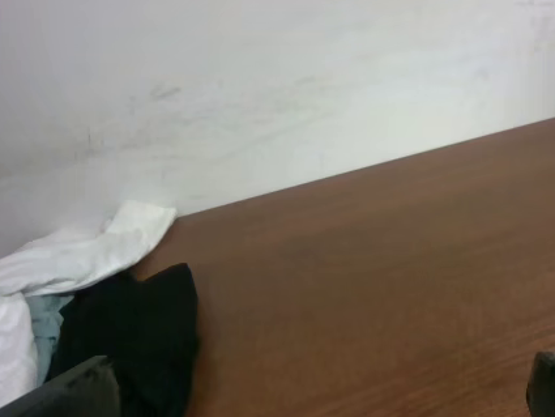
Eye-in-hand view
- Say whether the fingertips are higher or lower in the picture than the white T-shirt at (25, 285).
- The fingertips are lower in the picture.
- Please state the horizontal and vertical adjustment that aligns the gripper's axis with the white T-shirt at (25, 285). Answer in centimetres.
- It's 29.2 centimetres left and 15.9 centimetres down.
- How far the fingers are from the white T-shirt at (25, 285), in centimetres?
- Distance is 42.9 centimetres.
